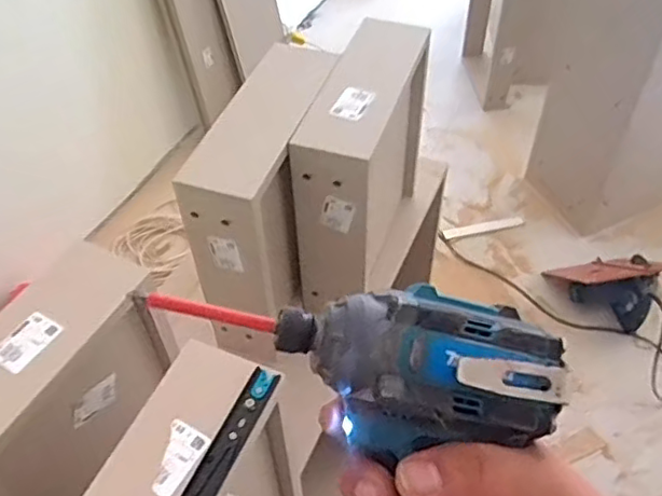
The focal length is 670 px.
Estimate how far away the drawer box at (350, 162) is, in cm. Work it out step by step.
Endpoints: (368, 18), (337, 298)
Actual size ≈ 42.5 cm
Apparent size = √((368 − 337)² + (298 − 18)²) = 282 px
Distance from the camera = focal length × actual size ÷ apparent size = 670 × 42.5 ÷ 282 = 101.0 cm
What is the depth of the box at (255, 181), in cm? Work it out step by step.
Endpoints: (280, 42), (229, 349)
Actual size ≈ 45.2 cm
Apparent size = √((280 − 229)² + (349 − 42)²) = 311 px
Distance from the camera = focal length × actual size ÷ apparent size = 670 × 45.2 ÷ 311 = 97.4 cm
